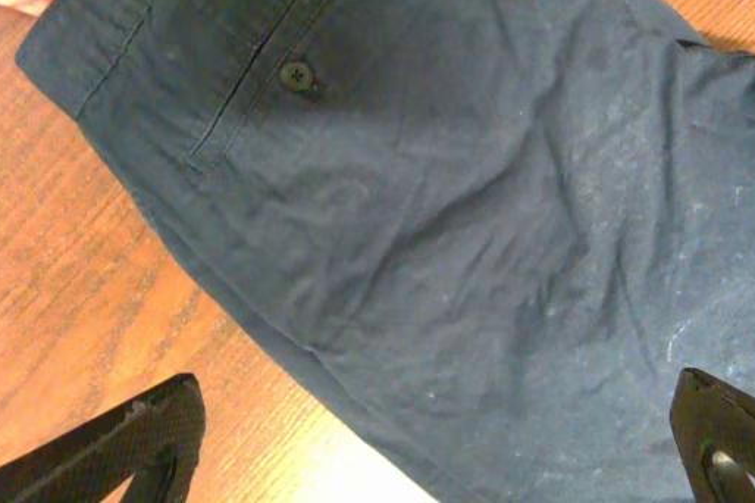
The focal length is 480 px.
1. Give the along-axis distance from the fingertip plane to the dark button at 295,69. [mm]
174
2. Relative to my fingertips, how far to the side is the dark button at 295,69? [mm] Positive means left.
69
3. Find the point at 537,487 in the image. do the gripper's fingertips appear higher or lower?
higher
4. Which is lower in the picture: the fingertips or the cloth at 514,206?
the fingertips
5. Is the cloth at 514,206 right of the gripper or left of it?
right
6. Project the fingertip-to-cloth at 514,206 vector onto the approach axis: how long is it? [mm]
160
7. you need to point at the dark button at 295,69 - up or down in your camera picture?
up
